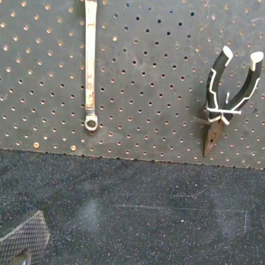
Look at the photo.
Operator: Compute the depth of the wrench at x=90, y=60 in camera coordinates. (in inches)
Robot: Close to 12.3 inches.
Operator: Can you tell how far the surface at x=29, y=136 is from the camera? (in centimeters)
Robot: Estimated at 36.5 centimeters.
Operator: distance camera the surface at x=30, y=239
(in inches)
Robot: Somewhere near 3.7 inches.
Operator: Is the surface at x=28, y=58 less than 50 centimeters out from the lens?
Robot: yes
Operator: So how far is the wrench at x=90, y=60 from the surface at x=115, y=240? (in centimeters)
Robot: 21.1 centimeters or so.
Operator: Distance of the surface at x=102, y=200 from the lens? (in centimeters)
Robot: Looks like 30.3 centimeters.
